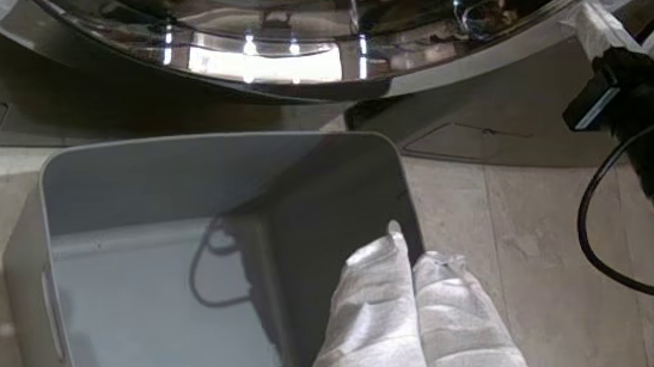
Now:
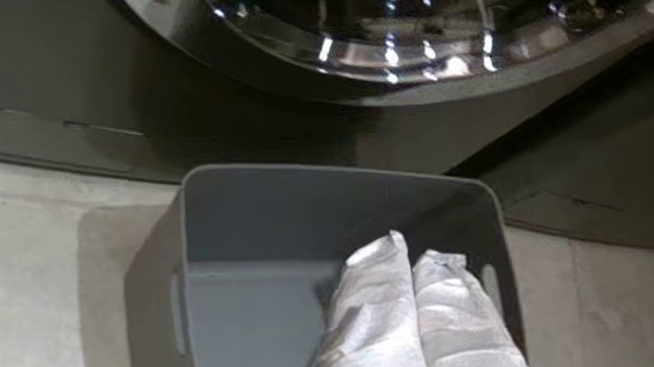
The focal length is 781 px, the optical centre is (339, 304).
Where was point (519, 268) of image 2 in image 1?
[426, 205]
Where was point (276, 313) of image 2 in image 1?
[176, 277]
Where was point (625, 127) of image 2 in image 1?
[530, 58]
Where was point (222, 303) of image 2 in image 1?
[115, 272]
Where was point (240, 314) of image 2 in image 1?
[136, 282]
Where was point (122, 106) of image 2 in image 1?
out of view
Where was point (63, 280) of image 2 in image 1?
out of view
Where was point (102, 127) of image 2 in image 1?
out of view
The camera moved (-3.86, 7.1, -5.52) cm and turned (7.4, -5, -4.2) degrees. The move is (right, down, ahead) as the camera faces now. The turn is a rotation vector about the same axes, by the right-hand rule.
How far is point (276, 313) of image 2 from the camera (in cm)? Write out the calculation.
Match in image 1: (176, 277)
Lens distortion: small
Corrected for the turn = (176, 277) rotated by (-7.4, 5, 4.2) degrees = (244, 368)
Shift in y = 368 - 313 = 55 px
Pixels from centre = 368 - 304 = 64 px
Depth = (focal length · move down - pixels from centre · move ahead) / shift = (781 · 7.1 - 64 · (-5.52)) / 55 = (5545.1 - (-353.28)) / 55 = 5898.38 / 55 = 107.2 cm
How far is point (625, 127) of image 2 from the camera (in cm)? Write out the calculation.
Match in image 1: (530, 58)
Lens distortion: small
Corrected for the turn = (530, 58) rotated by (-7.4, 5, 4.2) degrees = (611, 177)
Shift in y = 177 - 127 = 50 px
Pixels from centre = 177 - 304 = -127 px
Depth = (focal length · move down - pixels from centre · move ahead) / shift = (781 · 7.1 - (-127) · (-5.52)) / 50 = (5545.1 - 701.04) / 50 = 4844.06 / 50 = 96.9 cm
